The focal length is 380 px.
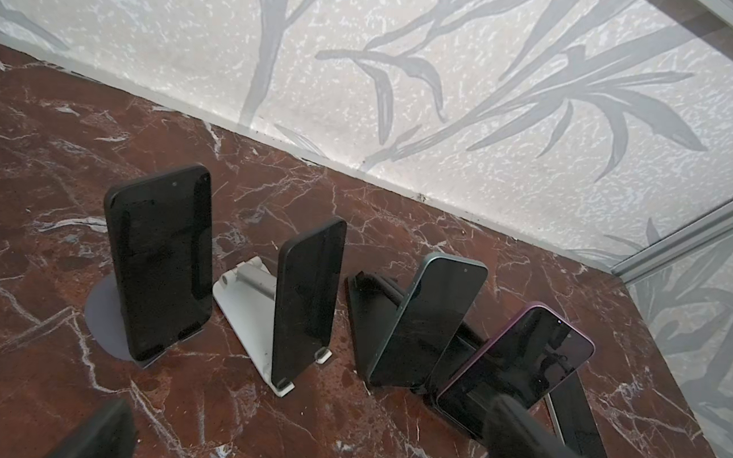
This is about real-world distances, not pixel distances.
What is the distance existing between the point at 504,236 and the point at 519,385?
0.34m

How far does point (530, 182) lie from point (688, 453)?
1.374 feet

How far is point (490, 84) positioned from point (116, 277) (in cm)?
50.5

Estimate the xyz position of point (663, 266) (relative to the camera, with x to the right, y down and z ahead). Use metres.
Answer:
(0.563, 0.062, 0.843)

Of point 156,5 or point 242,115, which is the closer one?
point 156,5

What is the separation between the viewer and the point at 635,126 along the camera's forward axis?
0.62 m

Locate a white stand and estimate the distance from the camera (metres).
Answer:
[249, 313], 0.370 metres

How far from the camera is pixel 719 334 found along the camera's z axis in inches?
29.74

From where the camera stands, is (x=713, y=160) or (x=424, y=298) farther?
(x=713, y=160)

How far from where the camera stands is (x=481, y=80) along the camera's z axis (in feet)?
1.78

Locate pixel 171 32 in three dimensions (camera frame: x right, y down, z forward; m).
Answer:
(-0.249, -0.234, 0.441)

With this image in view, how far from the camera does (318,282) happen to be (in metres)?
0.32

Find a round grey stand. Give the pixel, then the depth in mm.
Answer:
(107, 320), 309 mm

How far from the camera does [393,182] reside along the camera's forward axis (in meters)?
0.67

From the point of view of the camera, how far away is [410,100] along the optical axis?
0.55 meters

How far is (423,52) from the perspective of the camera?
0.50 meters

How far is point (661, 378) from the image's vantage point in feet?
2.35

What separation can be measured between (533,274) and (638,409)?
0.21 meters

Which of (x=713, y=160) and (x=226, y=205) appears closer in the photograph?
(x=226, y=205)
